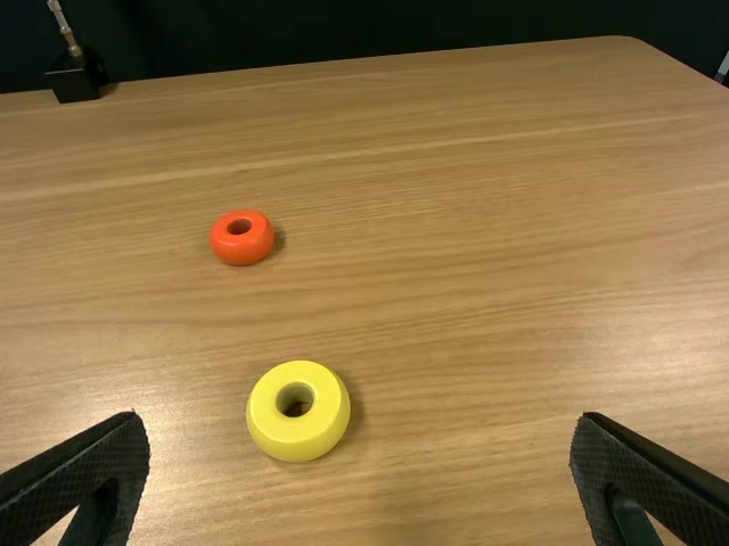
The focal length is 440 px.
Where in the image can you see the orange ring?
(242, 239)

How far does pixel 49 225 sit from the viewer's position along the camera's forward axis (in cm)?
34.5

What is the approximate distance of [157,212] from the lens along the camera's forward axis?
351mm

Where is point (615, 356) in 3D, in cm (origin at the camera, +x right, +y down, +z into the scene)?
(14.1, 4.5, 23.9)

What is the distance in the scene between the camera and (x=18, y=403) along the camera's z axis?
0.768 feet

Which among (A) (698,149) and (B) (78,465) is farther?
(A) (698,149)

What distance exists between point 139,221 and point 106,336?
0.373 feet

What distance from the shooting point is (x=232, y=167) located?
1.289ft

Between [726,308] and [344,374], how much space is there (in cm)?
22.9

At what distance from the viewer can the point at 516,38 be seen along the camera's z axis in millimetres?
656

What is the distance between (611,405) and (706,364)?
0.06 metres

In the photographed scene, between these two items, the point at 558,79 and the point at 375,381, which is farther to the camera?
the point at 558,79

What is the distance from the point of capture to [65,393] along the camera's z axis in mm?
237

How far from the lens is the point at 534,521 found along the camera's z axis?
0.603ft

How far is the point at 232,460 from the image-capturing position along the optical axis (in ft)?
0.68

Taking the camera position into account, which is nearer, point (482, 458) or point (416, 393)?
point (482, 458)

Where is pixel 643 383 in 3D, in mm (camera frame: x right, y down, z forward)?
(148, 57, 227)

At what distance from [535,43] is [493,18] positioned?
9.2cm
